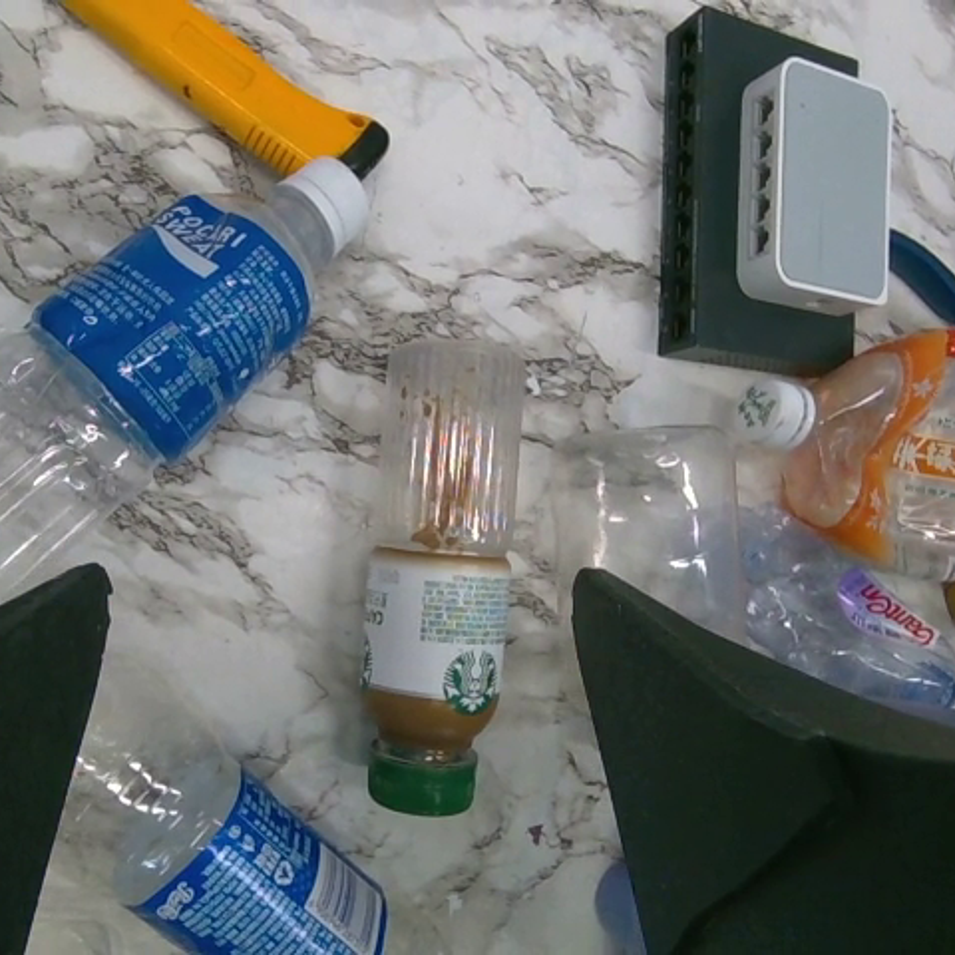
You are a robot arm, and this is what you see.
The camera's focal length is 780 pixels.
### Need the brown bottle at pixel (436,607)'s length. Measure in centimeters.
It measures roughly 16.9 centimeters.

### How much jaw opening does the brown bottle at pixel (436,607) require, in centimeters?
My estimate is 5.0 centimeters.

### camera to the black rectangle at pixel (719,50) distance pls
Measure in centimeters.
Its depth is about 35.6 centimeters.

